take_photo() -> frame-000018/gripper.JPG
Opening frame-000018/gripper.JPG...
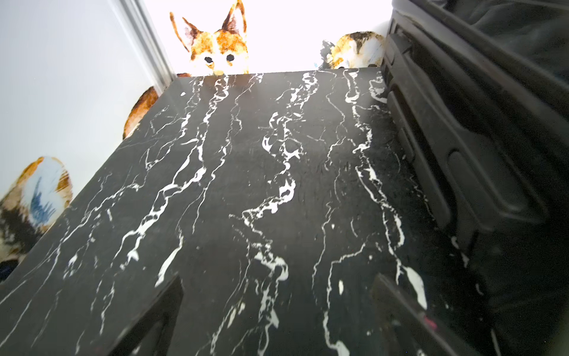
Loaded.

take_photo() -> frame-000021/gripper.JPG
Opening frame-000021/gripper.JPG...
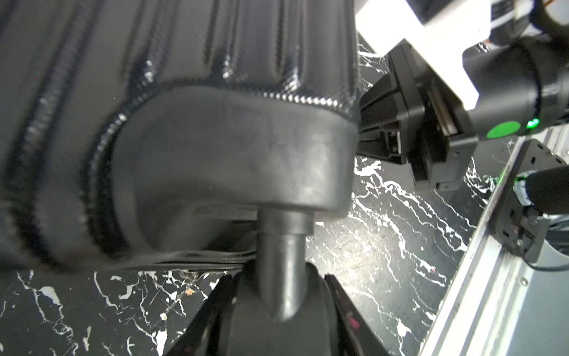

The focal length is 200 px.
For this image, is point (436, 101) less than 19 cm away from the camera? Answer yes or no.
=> Yes.
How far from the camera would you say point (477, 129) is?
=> 12.3 cm.
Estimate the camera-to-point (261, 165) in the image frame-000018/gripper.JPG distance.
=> 23.4 cm.
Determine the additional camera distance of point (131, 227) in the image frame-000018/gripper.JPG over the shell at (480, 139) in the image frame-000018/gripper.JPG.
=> 8.6 cm.
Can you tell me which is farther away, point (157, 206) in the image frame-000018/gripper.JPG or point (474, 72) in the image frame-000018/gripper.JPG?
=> Point (157, 206) in the image frame-000018/gripper.JPG.
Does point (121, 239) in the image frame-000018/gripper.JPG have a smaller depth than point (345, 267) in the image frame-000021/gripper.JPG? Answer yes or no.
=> Yes.
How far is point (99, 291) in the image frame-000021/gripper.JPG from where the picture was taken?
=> 21.9 cm.
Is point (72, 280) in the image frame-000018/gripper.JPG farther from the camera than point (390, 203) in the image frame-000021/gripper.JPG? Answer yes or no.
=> No.
